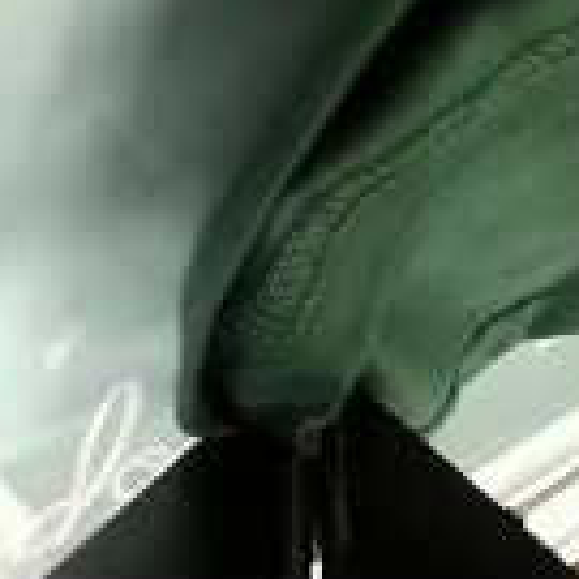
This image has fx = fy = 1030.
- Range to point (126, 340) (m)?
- 0.15 metres
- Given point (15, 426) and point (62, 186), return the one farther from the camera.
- point (15, 426)
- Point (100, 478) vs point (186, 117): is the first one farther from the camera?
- yep
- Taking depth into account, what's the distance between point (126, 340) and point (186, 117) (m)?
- 0.04 metres
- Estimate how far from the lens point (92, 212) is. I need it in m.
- 0.13 metres
